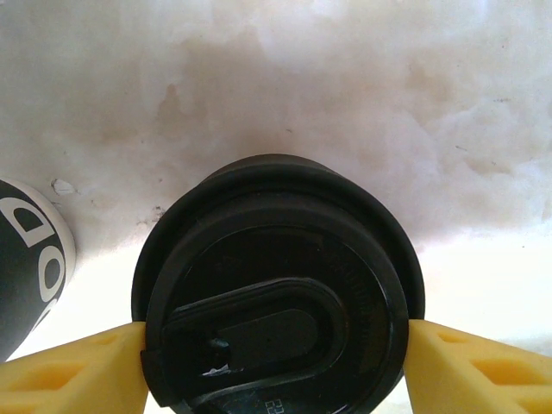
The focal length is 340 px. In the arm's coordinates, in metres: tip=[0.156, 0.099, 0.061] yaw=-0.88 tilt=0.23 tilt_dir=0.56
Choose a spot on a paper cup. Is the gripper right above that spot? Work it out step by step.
Paper cup: pixel (26, 260)
Spot straight below the gripper: (278, 338)
Offset right in the picture ≈ -0.080 m
Offset up in the picture ≈ 0.017 m
Picture right, in the arm's axes = (cos(yaw), sin(yaw)) = (cos(-0.88), sin(-0.88)) = (0.637, -0.771)
Picture up, in the arm's axes = (-sin(yaw), cos(yaw)) = (0.771, 0.637)
Move = offset right × picture right + offset up × picture up = -0.080 × (0.637, -0.771) + 0.017 × (0.771, 0.637) = (-0.038, 0.073) m
New position = tip + move = (0.156, 0.099) + (-0.038, 0.073) = (0.118, 0.172) m
Length of the move = √((-0.038)² + 0.073²) = 0.082 m
Lined up (within 0.02 m)? 0.082 ≥ 0.02, so no
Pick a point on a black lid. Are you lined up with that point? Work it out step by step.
Black lid: pixel (276, 294)
Spot straight below the gripper: (278, 338)
Offset right in the picture ≈ -0.001 m
Offset up in the picture ≈ 0.016 m
Picture right, in the arm's axes = (cos(yaw), sin(yaw)) = (cos(-0.88), sin(-0.88)) = (0.637, -0.771)
Picture up, in the arm's axes = (-sin(yaw), cos(yaw)) = (0.771, 0.637)
Move = offset right × picture right + offset up × picture up = -0.001 × (0.637, -0.771) + 0.016 × (0.771, 0.637) = (0.012, 0.011) m
New position = tip + move = (0.156, 0.099) + (0.012, 0.011) = (0.168, 0.110) m
Length of the move = √(0.012² + 0.011²) = 0.016 m
Lined up (within 0.02 m)? 0.016 < 0.02, so yes
